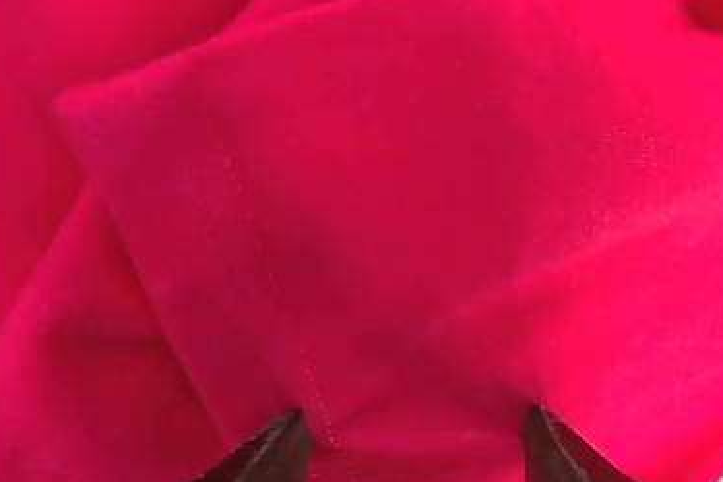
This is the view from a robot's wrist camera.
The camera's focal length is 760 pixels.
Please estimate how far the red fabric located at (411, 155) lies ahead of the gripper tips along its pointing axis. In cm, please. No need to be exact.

3 cm

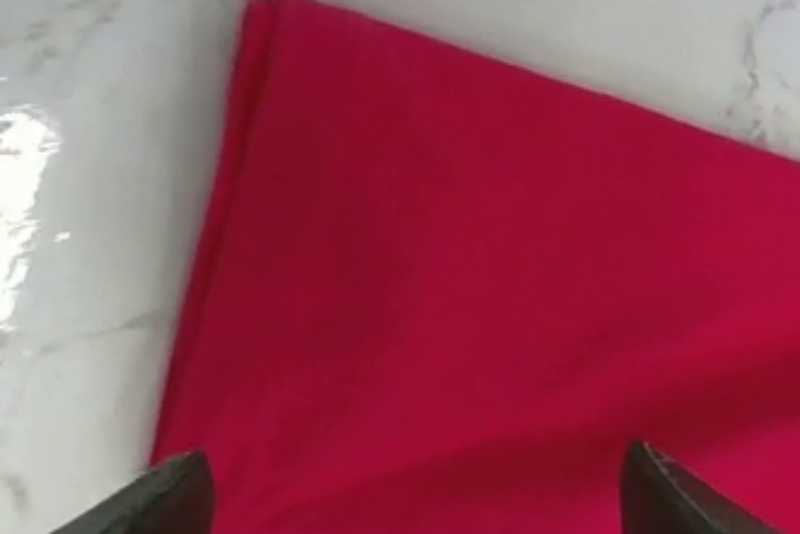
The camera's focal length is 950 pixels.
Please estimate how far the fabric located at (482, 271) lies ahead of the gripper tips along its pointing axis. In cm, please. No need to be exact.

8 cm

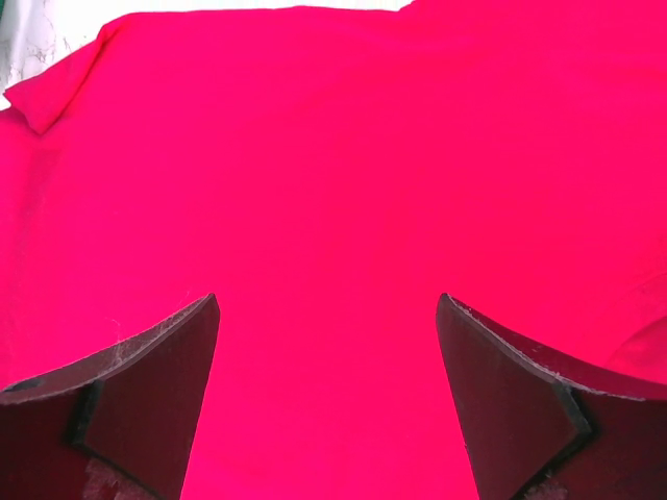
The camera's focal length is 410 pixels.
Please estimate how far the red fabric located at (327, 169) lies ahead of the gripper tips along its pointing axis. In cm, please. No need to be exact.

15 cm

